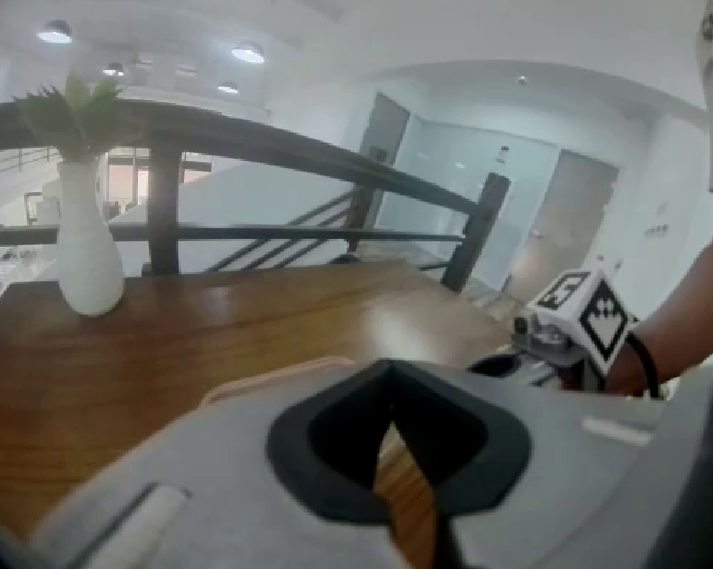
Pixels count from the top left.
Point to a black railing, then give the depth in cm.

[271, 146], 39 centimetres

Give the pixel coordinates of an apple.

I'd need a view that shows the apple, and this one doesn't.

